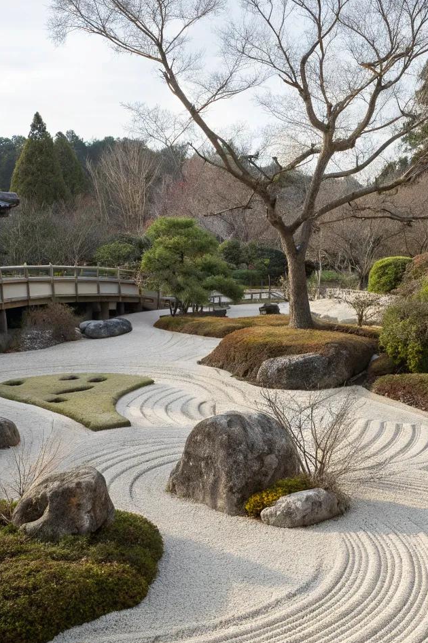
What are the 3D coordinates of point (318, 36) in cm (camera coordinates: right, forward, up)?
(226, 1585, 606)

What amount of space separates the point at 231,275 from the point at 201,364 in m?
12.5

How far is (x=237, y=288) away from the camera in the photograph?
2396 cm

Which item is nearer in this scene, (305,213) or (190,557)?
(190,557)

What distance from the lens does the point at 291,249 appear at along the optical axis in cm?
1755

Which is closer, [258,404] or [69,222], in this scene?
[258,404]

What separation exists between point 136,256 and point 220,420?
2170 cm

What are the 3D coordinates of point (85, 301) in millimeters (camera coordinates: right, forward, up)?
(-3986, 22351, 583)

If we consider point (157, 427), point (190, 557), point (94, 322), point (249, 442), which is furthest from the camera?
point (94, 322)

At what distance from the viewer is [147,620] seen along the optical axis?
17.1 feet

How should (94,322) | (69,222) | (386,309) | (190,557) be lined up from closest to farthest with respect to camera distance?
(190,557) → (386,309) → (94,322) → (69,222)

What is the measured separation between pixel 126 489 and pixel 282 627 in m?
3.35

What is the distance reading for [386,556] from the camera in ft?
20.6

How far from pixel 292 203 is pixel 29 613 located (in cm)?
3155

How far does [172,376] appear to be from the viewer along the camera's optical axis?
15282 mm

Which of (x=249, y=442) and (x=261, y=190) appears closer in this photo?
(x=249, y=442)

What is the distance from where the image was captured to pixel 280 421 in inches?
324

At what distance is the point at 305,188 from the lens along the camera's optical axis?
35.8 meters

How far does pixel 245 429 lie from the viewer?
7.60 metres

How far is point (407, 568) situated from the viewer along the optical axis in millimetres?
6043

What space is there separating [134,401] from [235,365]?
3188mm

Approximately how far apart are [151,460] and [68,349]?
1002 centimetres

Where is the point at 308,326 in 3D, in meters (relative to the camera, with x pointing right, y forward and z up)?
(2.33, 17.46, -0.15)
